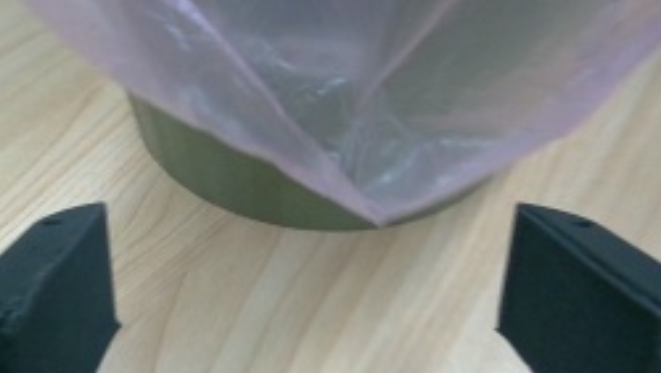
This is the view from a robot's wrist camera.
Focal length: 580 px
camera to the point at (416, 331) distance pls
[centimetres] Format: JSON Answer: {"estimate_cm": 18.1}
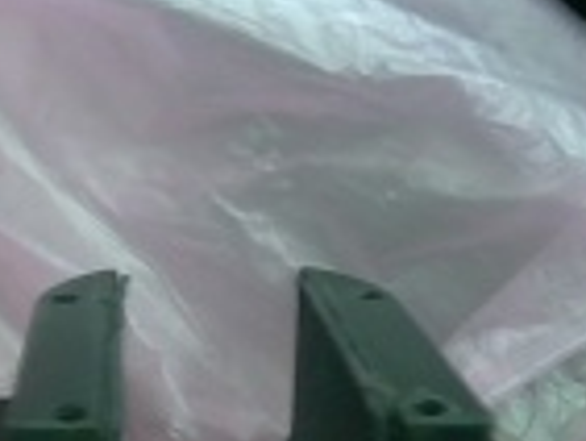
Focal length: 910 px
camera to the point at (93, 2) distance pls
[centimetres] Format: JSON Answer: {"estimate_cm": 14.4}
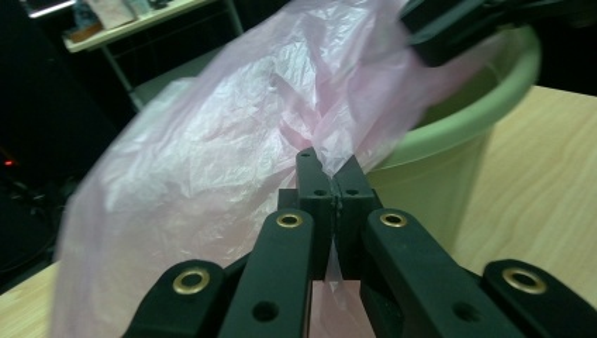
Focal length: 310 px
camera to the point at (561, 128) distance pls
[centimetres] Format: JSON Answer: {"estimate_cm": 37.5}
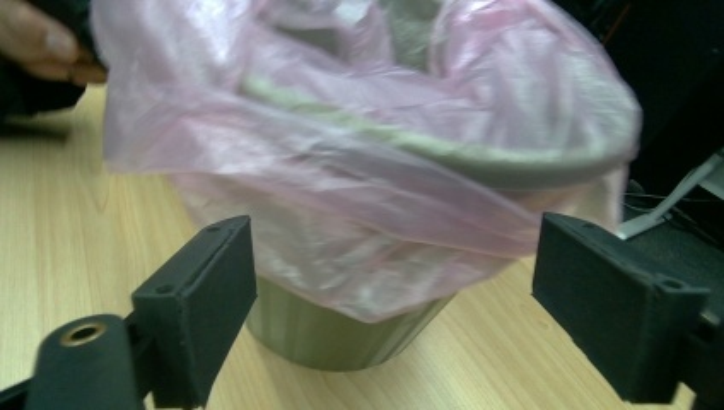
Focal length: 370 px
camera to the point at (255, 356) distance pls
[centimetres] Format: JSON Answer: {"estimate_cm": 24.5}
